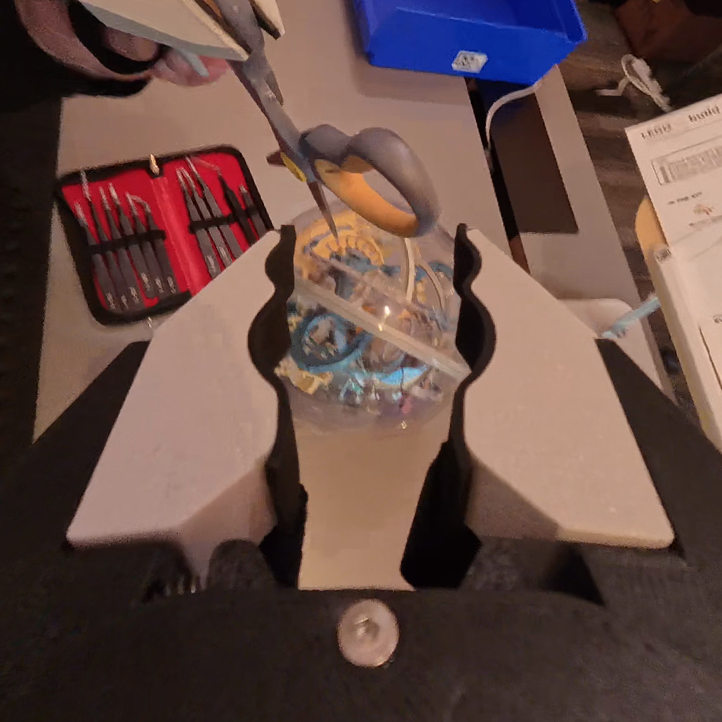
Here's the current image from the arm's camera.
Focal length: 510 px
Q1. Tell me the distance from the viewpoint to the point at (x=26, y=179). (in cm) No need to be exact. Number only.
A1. 46

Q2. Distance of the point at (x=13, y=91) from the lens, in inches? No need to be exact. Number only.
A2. 13

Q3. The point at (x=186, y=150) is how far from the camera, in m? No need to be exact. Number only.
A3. 0.53

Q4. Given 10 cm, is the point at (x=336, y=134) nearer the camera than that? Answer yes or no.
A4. No

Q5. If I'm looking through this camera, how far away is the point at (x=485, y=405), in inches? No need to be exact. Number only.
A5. 3

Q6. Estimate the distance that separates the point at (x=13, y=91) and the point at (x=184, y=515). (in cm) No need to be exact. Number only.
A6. 41

